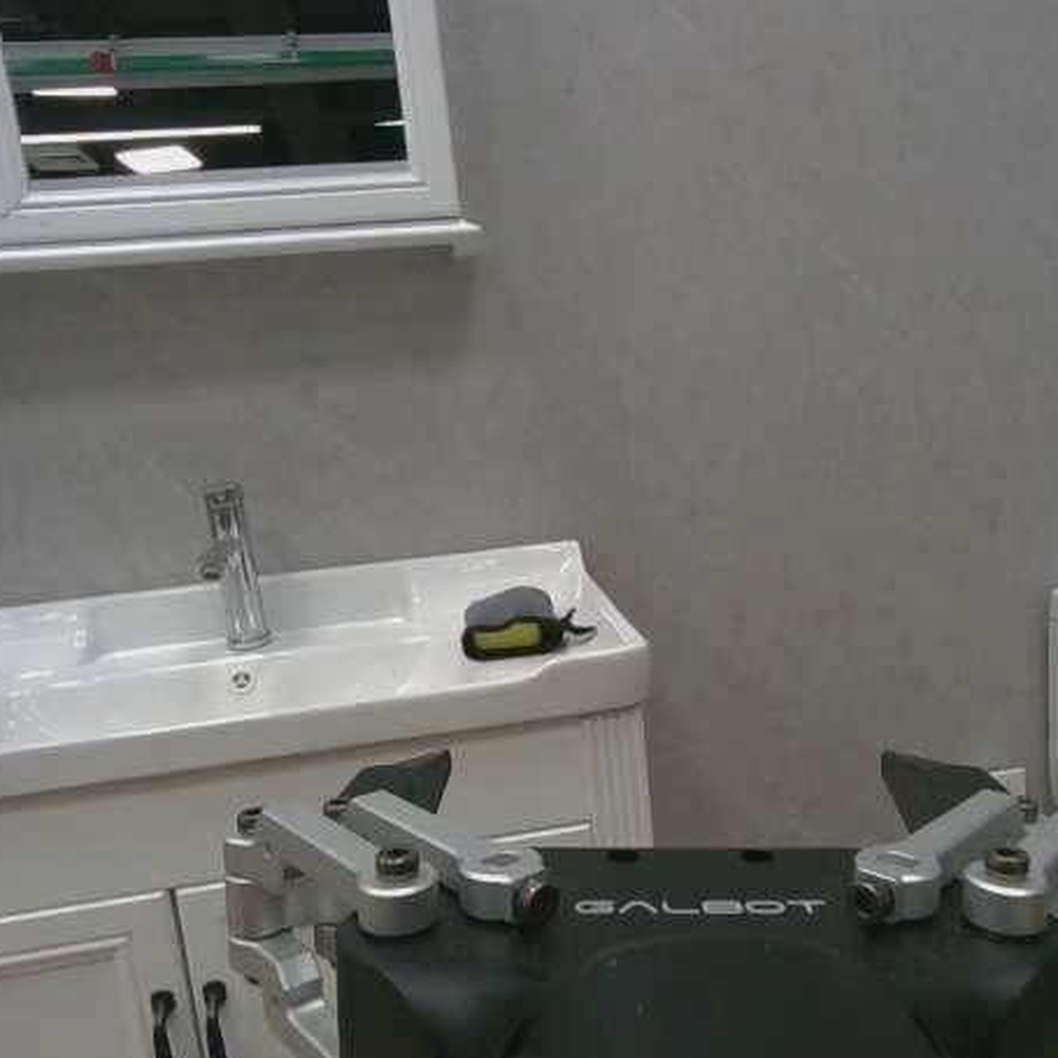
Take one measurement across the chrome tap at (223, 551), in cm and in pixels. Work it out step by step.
Actual span: about 18.9 cm
Endpoints: (211, 489), (243, 648)
Span in pixels = sqrt((243 - 211)^2 + (648 - 489)^2) = 162 px
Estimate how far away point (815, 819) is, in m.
1.314
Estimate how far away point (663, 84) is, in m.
1.127
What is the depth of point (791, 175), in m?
1.173
